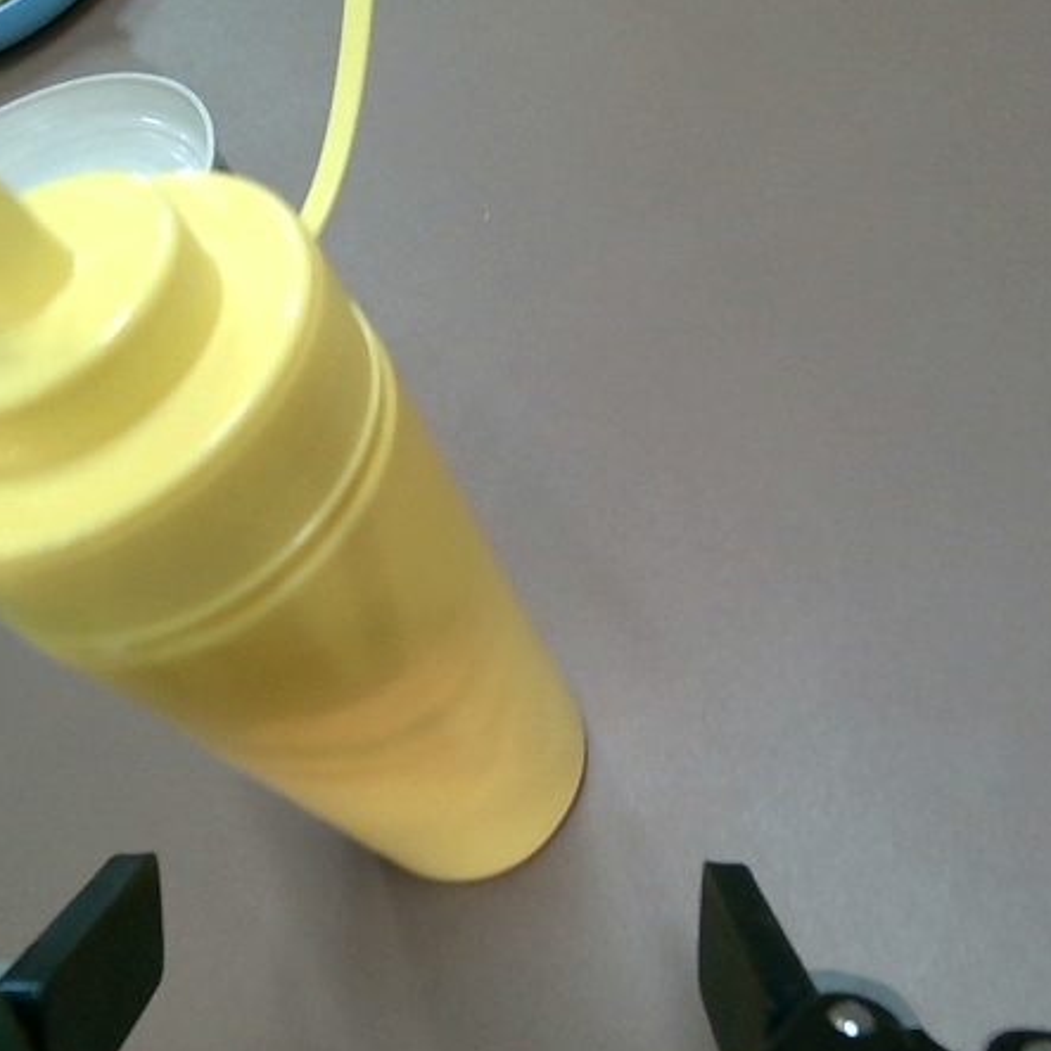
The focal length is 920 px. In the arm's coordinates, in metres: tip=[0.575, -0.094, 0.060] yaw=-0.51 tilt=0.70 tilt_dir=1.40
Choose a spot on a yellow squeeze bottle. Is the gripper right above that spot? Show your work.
Yellow squeeze bottle: at (143, 428)
Where the gripper would land: (526, 934)
Error right in the picture ≈ 0.000 m
Error up in the picture ≈ 0.029 m
Picture right, in the arm's axes = (cos(yaw), sin(yaw)) = (cos(-0.51), sin(-0.51)) = (0.873, -0.488)
Picture up, in the arm's axes = (-sin(yaw), cos(yaw)) = (0.488, 0.873)
Move = error right × picture right + error up × picture up = 0.000 × (0.873, -0.488) + 0.029 × (0.488, 0.873) = (0.014, 0.025) m
Target = tip + move = (0.575, -0.094) + (0.014, 0.025) = (0.589, -0.069) m
Distance to move = √(0.014² + 0.025²) = 0.029 m
Lined up (within 0.02 m)? 0.029 ≥ 0.02, so no
